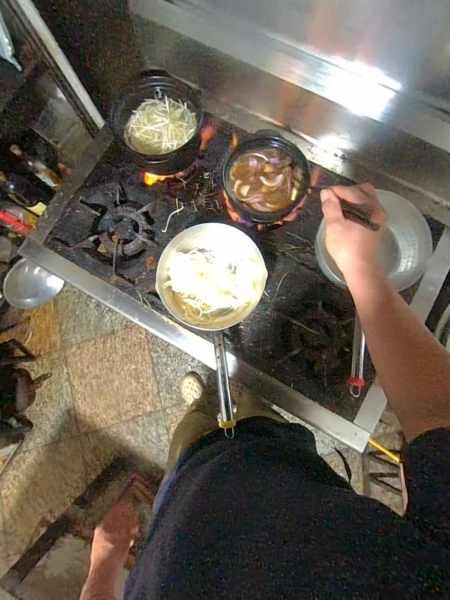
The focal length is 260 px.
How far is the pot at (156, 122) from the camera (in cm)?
67.7
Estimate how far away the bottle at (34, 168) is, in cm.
123.6
